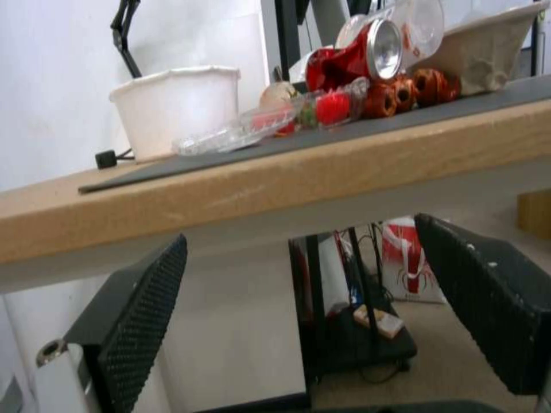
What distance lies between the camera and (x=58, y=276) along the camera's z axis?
200 mm

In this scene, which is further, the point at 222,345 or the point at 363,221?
the point at 222,345

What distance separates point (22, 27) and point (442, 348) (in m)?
1.639

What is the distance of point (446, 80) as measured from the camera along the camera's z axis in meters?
0.345

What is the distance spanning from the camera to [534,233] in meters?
1.812

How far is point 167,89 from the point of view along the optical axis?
0.421 metres

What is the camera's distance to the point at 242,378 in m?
0.992

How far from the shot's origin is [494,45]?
0.340 meters

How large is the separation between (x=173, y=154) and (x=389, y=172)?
0.370 meters

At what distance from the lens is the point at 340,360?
1066 mm

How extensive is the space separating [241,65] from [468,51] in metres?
0.539

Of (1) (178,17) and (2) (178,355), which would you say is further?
(2) (178,355)

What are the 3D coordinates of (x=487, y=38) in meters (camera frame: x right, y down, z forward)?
(0.252, -0.158, 0.334)

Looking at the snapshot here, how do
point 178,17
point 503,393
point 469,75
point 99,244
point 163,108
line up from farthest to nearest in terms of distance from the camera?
1. point 503,393
2. point 178,17
3. point 163,108
4. point 469,75
5. point 99,244

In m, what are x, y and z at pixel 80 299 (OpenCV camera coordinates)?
(-0.650, 0.212, 0.916)

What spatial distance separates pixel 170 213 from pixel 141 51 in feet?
2.491

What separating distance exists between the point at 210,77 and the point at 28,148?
29.06 inches

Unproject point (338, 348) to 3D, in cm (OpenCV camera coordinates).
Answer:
(24.5, 40.3, 111.8)

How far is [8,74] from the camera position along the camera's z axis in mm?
781

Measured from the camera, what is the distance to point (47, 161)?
82.9cm

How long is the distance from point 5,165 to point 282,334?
37.08 inches

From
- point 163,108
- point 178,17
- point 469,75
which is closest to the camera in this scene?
point 469,75

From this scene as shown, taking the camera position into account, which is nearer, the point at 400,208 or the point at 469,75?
the point at 400,208
